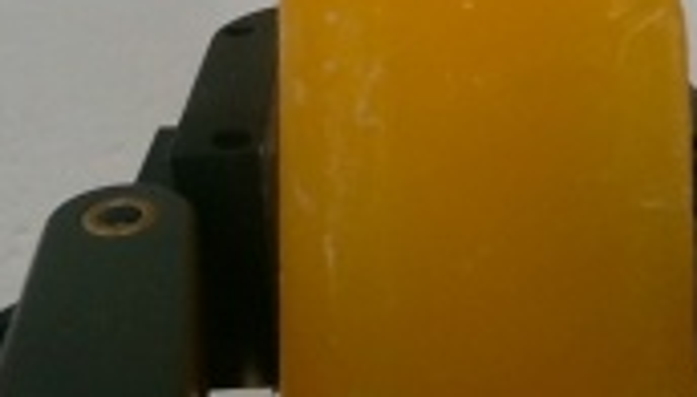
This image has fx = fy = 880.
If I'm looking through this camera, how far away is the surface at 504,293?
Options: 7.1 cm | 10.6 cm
7.1 cm
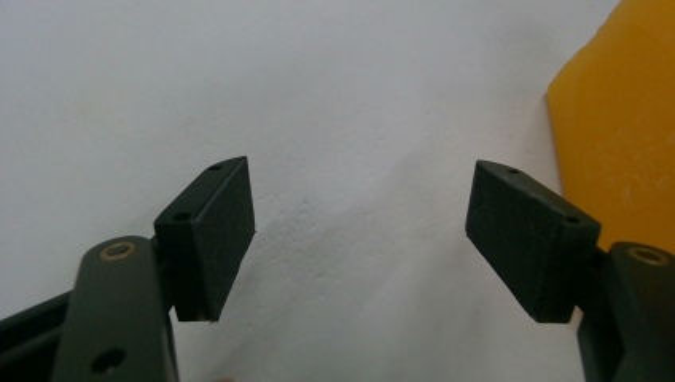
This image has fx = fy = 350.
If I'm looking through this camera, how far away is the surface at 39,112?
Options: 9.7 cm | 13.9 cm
13.9 cm
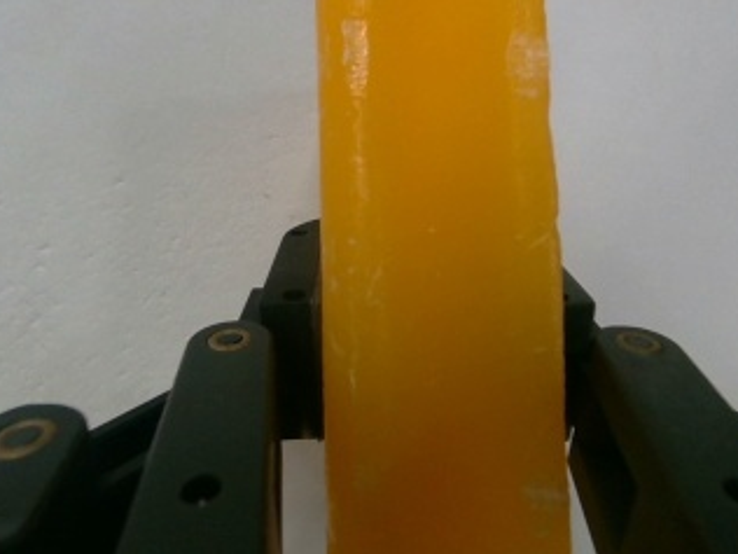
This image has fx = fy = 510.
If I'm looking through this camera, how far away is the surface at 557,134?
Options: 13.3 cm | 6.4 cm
13.3 cm
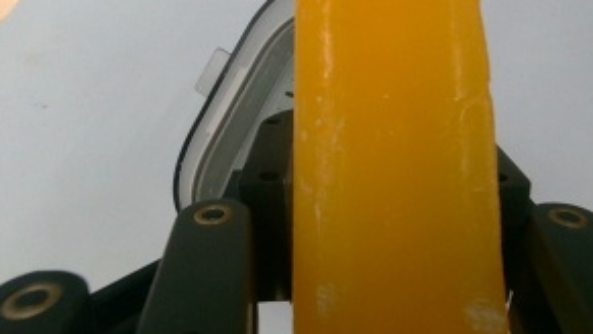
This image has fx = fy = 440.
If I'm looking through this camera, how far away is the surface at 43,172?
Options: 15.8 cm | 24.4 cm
24.4 cm
